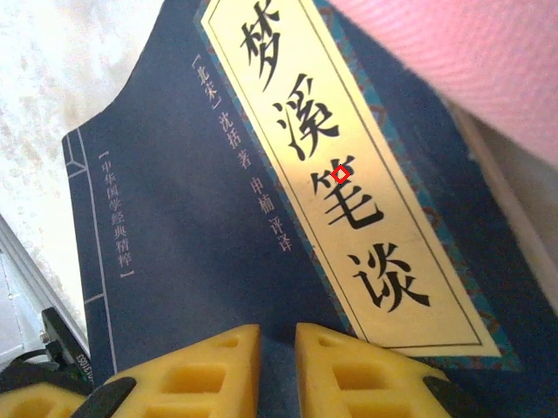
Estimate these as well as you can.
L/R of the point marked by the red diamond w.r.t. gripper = Right.
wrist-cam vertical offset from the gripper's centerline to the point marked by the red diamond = 4.8 cm up.
